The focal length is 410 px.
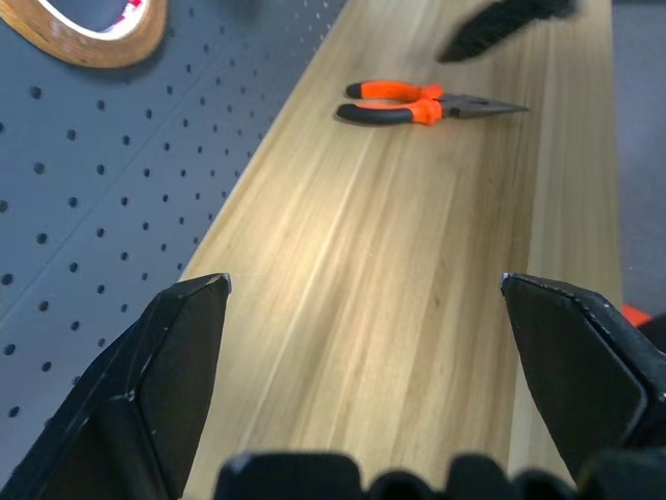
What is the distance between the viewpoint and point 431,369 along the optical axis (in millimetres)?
246

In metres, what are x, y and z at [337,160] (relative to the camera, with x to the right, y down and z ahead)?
(0.005, -0.078, 0.348)

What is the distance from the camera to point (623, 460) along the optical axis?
0.050 m

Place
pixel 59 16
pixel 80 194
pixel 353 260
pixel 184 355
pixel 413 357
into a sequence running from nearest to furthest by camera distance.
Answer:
pixel 184 355, pixel 59 16, pixel 80 194, pixel 413 357, pixel 353 260

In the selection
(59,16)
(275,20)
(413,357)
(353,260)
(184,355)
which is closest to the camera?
(184,355)

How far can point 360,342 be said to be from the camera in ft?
0.854

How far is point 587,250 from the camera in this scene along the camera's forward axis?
10.98 inches

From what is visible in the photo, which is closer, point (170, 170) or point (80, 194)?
point (80, 194)

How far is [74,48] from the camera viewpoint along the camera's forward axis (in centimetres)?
18.3

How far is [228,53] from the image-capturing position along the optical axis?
29.9 centimetres

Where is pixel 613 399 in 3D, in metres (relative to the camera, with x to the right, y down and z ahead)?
(0.045, 0.024, 0.066)

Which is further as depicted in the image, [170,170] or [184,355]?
[170,170]

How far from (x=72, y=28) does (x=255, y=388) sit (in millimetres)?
209

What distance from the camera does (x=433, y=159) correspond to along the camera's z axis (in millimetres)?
336

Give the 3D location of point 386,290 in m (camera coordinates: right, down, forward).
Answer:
(0.037, 0.025, 0.278)

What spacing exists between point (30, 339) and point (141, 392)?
19.0 cm

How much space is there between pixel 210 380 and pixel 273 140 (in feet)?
1.023

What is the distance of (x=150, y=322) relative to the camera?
0.073 meters

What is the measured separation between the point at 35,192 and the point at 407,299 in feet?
0.703

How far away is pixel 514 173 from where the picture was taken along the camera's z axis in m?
0.320

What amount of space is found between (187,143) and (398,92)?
19.9 centimetres

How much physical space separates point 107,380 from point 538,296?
8.5 centimetres

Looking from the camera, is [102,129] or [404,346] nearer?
[102,129]
